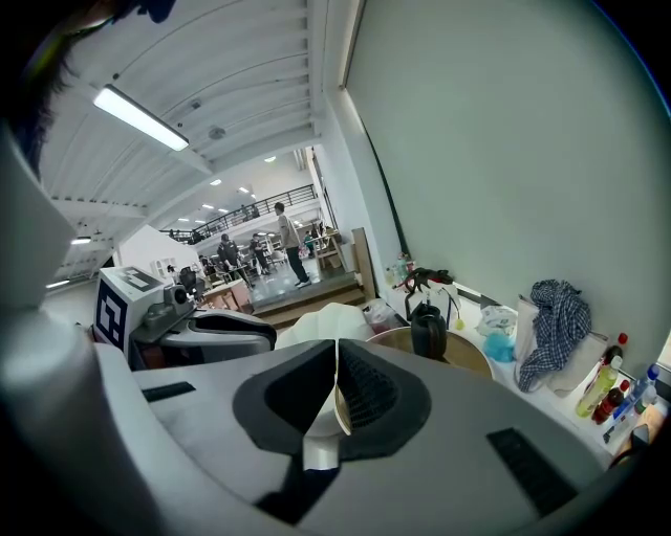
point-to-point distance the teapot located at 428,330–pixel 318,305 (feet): 6.3
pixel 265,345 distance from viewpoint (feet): 0.4
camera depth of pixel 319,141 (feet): 7.4
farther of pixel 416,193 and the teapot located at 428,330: pixel 416,193
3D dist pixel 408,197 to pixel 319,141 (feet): 6.8
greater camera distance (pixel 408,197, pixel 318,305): pixel 318,305
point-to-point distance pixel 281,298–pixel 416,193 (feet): 8.1
